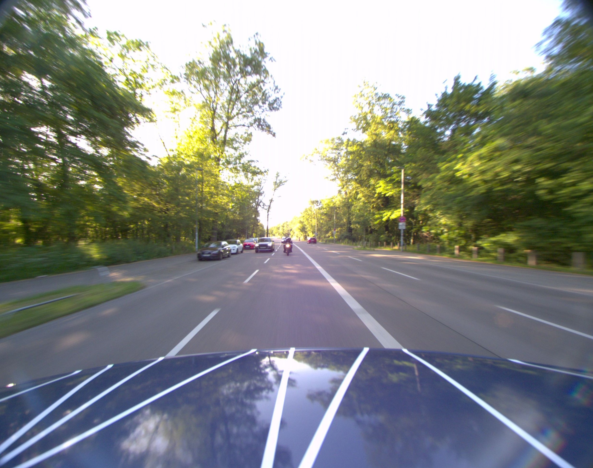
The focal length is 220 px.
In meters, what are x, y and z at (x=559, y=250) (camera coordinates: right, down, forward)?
(12.55, 0.78, 10.65)

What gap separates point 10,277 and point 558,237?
22.1 m

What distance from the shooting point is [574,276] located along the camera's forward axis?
28.7 ft

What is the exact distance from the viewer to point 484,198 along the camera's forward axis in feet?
40.1

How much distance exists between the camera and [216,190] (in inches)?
976

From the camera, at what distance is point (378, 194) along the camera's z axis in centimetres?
2754

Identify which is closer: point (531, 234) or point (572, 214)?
point (572, 214)

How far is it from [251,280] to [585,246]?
1371cm

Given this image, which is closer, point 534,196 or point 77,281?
point 77,281

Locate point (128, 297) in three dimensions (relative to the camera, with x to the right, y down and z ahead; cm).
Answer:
(-503, 189, 637)

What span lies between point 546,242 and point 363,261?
27.0 ft

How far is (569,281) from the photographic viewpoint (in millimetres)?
7704

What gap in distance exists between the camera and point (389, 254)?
19.0m

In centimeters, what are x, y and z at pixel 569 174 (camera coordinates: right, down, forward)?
(1312, -286, 1081)

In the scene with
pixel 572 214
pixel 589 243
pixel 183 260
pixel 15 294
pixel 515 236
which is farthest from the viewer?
pixel 183 260

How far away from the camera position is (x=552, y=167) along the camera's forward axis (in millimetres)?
10871

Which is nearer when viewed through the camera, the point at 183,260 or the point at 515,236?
the point at 515,236

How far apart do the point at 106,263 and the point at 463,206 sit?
18.9 metres

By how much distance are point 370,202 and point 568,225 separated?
2007cm

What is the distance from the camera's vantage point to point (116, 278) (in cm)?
937

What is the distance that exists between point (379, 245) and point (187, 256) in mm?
23153

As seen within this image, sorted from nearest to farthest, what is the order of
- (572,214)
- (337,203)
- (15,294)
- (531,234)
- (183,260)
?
(15,294), (572,214), (531,234), (183,260), (337,203)

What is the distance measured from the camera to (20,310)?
4.95 metres
